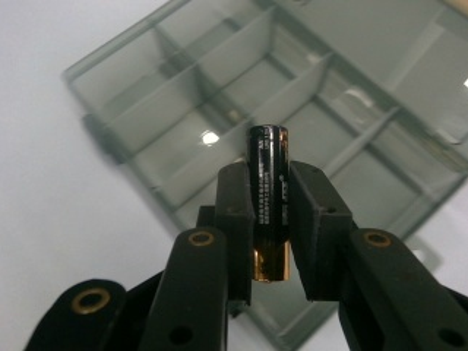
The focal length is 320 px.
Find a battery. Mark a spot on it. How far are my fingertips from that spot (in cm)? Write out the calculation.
Where the fingertips would meet: at (263, 193), depth ~ 11.2 cm
Battery: at (266, 136), depth ~ 9.6 cm
Forward = object depth - fingertip depth = 9.6 - 11.2 = -1.6 cm
Right of the fingertips ~ 0.0 cm
Down from the fingertips ~ -1.8 cm
Total distance = sqrt(forward**2 + right**2 + down**2) = sqrt((-1.6)**2 + 0.0**2 + (-1.8)**2) = 2.4 cm
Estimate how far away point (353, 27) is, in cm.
23.5
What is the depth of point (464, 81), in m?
0.22
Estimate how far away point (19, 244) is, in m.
0.20
